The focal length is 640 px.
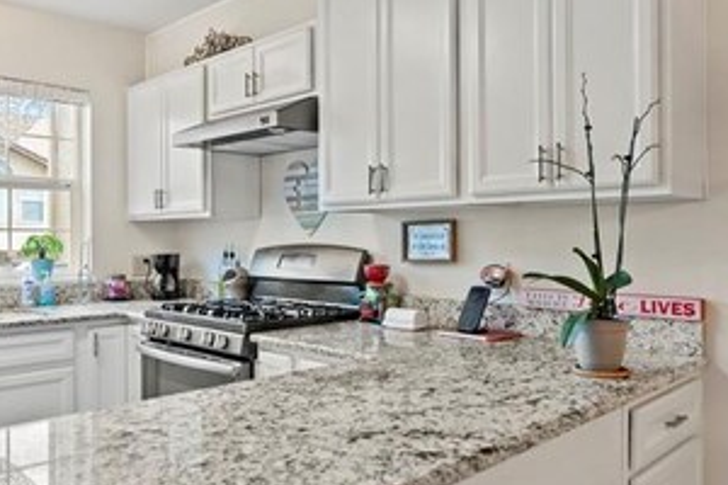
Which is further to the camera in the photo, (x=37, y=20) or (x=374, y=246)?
(x=37, y=20)

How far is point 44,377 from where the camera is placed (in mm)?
2991

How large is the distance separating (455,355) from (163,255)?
249 cm

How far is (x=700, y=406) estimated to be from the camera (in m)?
1.95

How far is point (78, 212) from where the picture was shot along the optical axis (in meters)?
3.85

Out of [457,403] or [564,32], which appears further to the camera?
[564,32]

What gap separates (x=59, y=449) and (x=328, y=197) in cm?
170

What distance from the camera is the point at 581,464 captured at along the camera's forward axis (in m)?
1.36

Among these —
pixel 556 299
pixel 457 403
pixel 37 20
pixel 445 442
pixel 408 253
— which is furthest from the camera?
pixel 37 20

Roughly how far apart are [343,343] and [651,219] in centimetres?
108

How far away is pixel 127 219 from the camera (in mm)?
3968

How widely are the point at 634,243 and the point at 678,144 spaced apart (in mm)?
411

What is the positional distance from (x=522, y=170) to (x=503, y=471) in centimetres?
109

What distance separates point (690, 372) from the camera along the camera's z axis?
5.94 feet

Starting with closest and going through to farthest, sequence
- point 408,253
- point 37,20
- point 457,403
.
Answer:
point 457,403 < point 408,253 < point 37,20

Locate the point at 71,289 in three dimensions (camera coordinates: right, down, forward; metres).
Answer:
(-1.71, 0.28, 3.67)

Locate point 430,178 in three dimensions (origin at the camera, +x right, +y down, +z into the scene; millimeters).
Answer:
(228, -223, 2237)

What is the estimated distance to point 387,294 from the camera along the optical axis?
270cm

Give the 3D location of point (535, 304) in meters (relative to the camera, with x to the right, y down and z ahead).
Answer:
(0.60, 0.22, 2.30)

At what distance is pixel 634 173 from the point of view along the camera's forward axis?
1.77 meters

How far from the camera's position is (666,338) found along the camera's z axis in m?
2.02

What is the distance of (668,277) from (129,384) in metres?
2.53

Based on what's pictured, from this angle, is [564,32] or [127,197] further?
[127,197]
